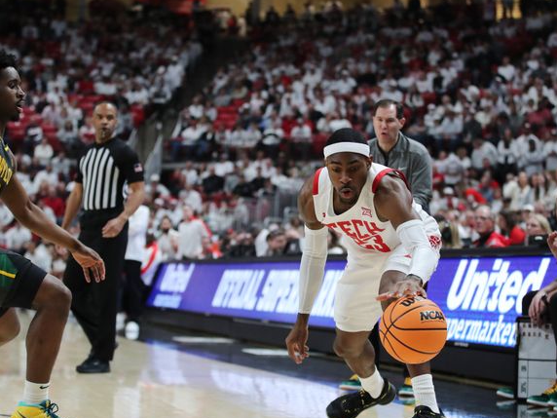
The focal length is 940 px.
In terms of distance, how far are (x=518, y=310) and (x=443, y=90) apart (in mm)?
17423

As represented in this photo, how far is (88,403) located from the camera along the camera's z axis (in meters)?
6.48

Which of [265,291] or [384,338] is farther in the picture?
[265,291]

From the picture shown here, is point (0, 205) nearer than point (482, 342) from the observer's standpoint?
No

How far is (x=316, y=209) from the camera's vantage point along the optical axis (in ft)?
17.8

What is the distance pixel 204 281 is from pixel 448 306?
20.1 ft

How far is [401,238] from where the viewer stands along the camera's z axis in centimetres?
495

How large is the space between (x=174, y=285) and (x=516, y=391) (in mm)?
8862

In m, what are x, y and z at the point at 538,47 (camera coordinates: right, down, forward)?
(6.96, -4.32, 24.92)

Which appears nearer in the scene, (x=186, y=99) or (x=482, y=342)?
(x=482, y=342)

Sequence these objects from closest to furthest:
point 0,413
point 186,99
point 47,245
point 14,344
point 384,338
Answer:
point 384,338, point 0,413, point 14,344, point 47,245, point 186,99

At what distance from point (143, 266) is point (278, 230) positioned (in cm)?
257

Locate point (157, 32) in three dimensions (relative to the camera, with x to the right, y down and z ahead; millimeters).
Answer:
(-4306, -6263, 33387)

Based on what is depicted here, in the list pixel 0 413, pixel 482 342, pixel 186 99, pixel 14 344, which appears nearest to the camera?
pixel 0 413

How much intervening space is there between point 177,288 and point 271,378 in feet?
22.4

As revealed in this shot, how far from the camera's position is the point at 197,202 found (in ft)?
70.3

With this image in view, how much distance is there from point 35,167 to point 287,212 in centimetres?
779

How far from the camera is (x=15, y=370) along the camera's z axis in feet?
27.5

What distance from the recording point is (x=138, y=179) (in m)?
8.45

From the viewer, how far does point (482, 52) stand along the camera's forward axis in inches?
1007

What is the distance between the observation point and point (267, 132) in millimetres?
24022

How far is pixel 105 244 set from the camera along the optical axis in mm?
8427

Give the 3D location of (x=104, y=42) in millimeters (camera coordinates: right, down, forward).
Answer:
(-5925, -5678, 32073)
